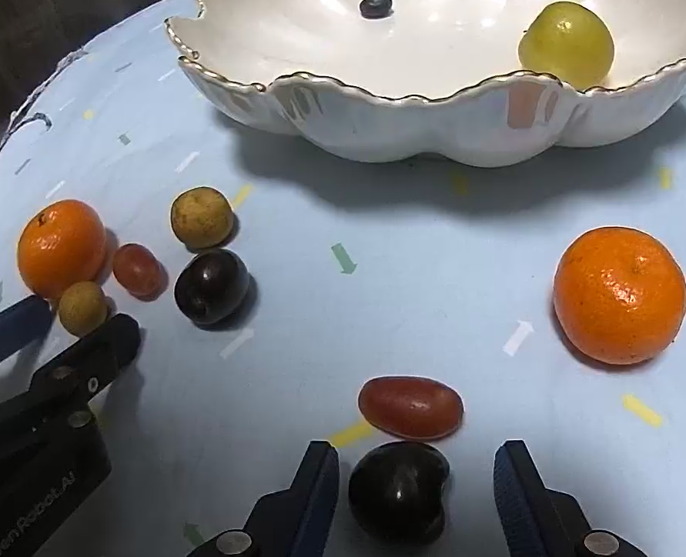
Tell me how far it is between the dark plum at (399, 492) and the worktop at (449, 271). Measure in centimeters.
Around 8.5 cm.

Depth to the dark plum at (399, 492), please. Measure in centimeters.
Around 10.8 cm.

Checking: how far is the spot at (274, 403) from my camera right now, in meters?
Around 0.150 m.

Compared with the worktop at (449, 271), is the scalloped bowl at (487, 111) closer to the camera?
Yep.

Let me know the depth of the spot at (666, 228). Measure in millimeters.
Around 162 mm.

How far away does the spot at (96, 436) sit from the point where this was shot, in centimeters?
Around 10.8 cm.

